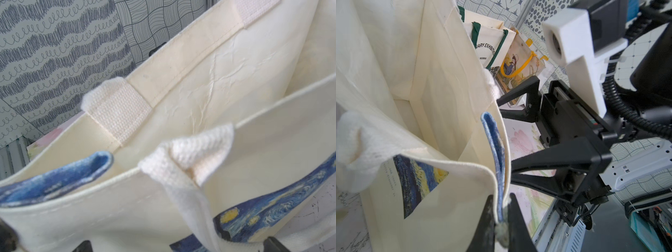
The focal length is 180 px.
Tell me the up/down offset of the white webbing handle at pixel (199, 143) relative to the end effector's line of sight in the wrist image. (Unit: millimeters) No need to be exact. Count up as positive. 59
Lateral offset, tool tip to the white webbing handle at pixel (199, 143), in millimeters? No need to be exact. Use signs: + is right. 8
